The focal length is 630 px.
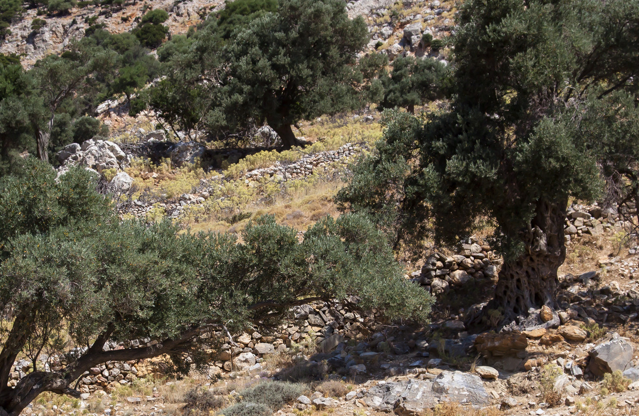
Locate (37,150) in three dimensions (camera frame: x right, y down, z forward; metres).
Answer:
(-13.41, -2.75, 28.99)

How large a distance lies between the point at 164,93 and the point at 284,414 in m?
24.6

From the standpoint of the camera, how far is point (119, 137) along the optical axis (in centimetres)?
3579

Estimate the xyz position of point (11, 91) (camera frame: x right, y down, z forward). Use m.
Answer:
(-14.32, -5.42, 28.27)

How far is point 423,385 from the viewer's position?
37.0ft

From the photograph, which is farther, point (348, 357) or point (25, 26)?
point (25, 26)

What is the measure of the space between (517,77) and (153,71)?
41.3 meters

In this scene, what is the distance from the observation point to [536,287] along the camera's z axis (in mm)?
12867

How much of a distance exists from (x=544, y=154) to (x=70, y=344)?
32.8 feet

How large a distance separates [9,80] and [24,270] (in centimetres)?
2550

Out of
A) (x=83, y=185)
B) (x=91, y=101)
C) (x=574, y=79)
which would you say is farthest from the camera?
(x=91, y=101)

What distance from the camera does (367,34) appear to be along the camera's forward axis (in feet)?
104

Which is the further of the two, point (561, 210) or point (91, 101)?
point (91, 101)

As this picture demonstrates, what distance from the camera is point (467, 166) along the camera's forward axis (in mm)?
11860

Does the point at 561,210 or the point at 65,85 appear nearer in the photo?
the point at 561,210

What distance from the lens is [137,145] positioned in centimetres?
3053

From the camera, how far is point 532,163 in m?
11.7

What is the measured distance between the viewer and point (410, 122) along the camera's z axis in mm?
13265

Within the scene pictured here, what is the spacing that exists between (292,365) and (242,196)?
9.26 metres

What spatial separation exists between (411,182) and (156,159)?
64.4 feet

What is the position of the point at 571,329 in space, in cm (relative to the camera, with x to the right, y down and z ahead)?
(472, 229, 1213)

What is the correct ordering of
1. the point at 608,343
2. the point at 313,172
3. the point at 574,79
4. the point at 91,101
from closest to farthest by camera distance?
the point at 608,343 → the point at 574,79 → the point at 313,172 → the point at 91,101

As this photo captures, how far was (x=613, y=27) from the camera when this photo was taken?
1291cm
